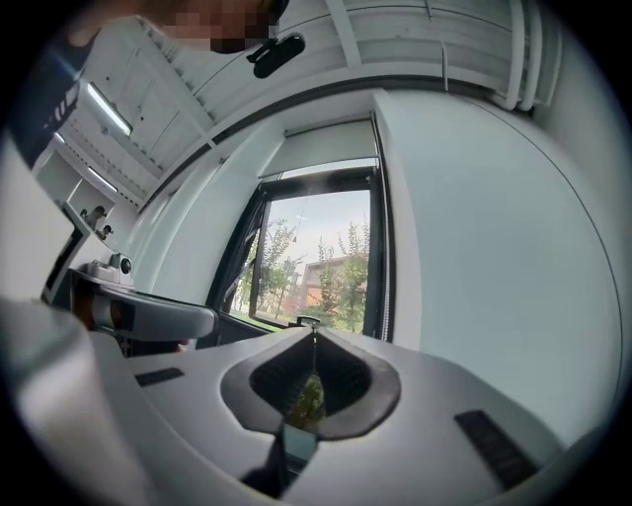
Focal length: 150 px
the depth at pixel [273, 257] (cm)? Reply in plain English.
83.0 centimetres, roughly.
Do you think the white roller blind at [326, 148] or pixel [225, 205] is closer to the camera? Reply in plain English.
pixel [225, 205]
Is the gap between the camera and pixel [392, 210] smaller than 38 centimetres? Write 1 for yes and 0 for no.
0
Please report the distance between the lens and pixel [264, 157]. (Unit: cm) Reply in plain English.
89.7 centimetres, roughly.
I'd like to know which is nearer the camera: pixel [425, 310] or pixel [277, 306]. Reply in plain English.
pixel [425, 310]
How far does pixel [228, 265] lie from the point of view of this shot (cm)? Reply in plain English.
Approximately 69.0 centimetres.
